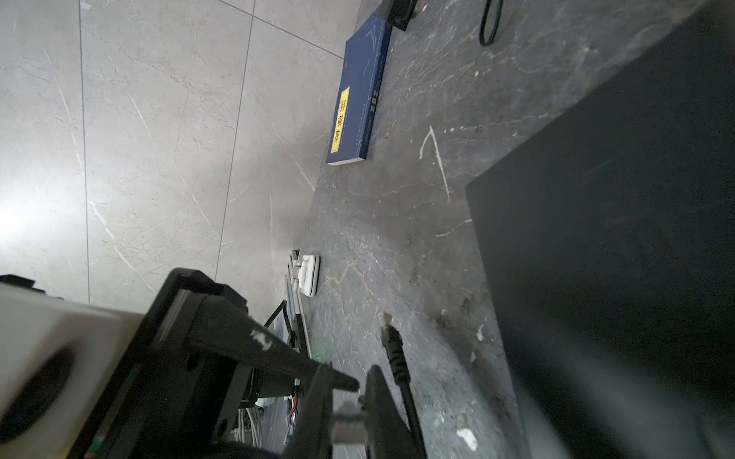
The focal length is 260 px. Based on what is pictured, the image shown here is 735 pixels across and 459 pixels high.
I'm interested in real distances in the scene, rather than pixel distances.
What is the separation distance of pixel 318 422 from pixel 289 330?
44.9 centimetres

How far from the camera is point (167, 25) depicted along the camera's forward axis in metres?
0.46

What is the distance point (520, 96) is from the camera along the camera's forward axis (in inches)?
5.46

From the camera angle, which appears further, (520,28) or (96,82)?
(96,82)

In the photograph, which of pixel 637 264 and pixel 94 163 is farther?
pixel 94 163

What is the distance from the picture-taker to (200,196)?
1.908 feet

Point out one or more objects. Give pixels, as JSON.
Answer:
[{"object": "plug", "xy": [387, 325]}]

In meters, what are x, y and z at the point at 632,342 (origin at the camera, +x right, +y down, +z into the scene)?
(0.075, 0.028, 0.069)

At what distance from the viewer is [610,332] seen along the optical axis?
7.3cm

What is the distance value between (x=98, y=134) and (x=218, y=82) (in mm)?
242

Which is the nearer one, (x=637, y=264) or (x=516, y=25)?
(x=637, y=264)

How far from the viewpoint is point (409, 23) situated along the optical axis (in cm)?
27.2

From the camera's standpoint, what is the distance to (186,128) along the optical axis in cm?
52.7

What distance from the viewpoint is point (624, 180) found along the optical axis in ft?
0.25

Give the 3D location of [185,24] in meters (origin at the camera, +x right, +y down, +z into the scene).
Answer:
(-0.301, -0.350, 0.467)

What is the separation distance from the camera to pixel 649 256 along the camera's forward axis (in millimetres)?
69

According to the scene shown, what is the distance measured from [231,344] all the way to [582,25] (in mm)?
210

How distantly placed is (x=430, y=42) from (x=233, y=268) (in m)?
0.63
